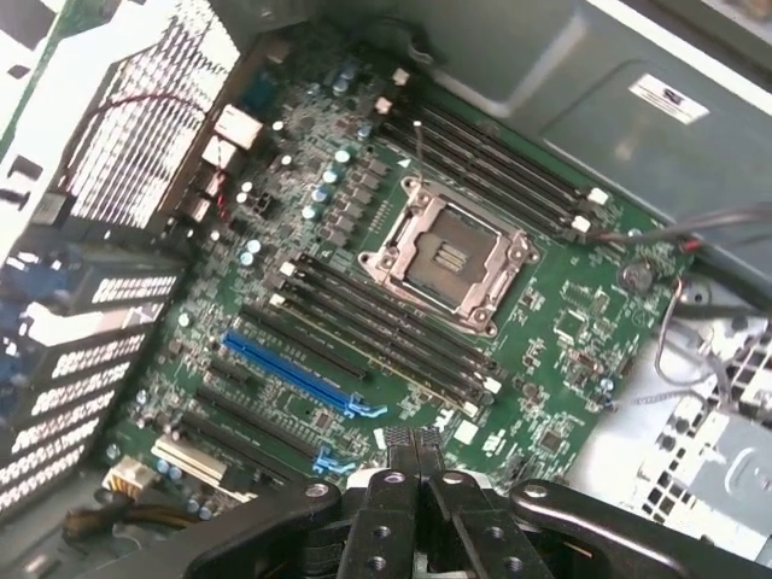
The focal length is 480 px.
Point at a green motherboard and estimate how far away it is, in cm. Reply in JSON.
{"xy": [285, 306], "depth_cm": 28.7}
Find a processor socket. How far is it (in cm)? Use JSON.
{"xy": [449, 258], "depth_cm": 31.2}
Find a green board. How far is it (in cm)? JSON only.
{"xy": [567, 320], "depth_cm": 31.8}
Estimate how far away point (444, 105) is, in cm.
30.7
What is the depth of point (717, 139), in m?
0.21
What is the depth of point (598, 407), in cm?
32.1
